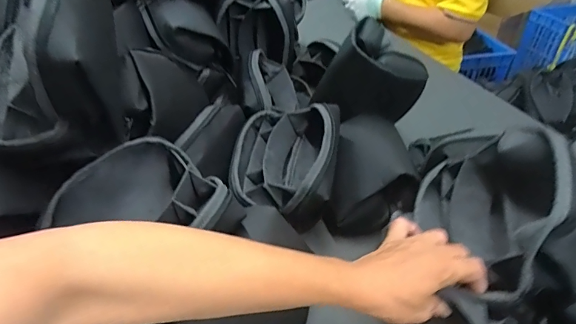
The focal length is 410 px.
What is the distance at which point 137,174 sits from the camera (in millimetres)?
460

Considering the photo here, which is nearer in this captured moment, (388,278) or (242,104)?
(388,278)

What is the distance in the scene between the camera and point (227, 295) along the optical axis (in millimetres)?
266

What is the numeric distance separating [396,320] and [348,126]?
1.090ft

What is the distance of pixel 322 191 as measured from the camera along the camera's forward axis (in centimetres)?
49.2

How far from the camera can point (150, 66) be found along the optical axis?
49.5cm

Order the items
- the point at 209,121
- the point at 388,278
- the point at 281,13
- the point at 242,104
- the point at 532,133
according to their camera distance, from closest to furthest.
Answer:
1. the point at 388,278
2. the point at 532,133
3. the point at 209,121
4. the point at 242,104
5. the point at 281,13

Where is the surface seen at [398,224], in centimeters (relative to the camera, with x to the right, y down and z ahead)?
(10.6, 6.1, 39.6)

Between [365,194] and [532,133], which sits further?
[365,194]

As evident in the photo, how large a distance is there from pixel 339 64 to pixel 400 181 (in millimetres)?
204

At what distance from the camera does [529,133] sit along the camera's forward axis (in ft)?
1.255

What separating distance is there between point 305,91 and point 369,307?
54.0 cm

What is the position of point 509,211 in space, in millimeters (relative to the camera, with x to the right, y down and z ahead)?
(224, 50, 415)

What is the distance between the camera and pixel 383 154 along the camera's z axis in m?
0.529

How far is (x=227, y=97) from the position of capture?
0.669m

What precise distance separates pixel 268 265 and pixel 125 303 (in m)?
0.094

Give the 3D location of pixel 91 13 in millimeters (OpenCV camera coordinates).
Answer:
(-188, -142, 394)

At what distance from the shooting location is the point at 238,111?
2.043 ft

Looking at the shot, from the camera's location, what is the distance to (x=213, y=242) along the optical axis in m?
0.283

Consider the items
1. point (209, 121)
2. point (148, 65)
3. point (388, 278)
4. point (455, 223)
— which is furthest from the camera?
point (209, 121)

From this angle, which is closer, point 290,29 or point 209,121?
point 209,121

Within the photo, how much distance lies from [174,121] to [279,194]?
0.157 metres

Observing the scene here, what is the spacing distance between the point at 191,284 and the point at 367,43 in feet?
1.484
